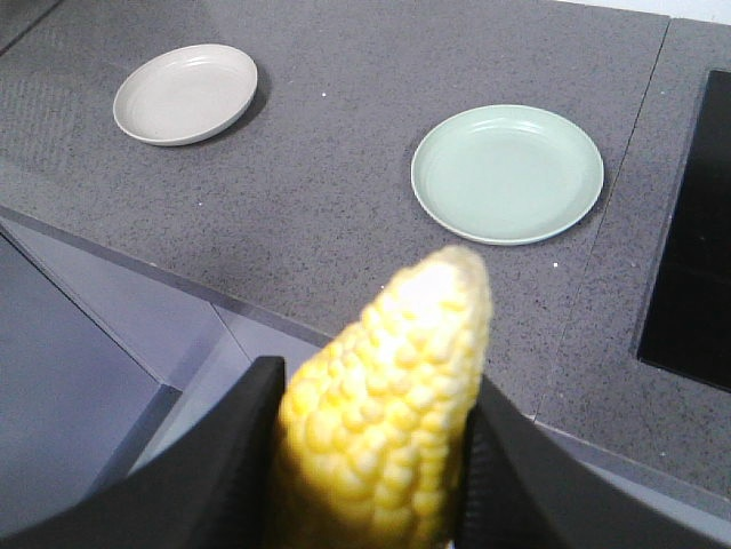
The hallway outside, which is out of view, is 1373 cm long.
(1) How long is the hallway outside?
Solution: The hallway outside is 1373 cm long.
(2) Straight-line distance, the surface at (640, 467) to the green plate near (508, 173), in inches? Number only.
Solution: 12.3
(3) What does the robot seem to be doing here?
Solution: It seems to be moving a corn cob, perhaps to put it on a plate.
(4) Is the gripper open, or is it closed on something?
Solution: It looks closed around the item it is holding.
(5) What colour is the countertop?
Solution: Dark speckled grey
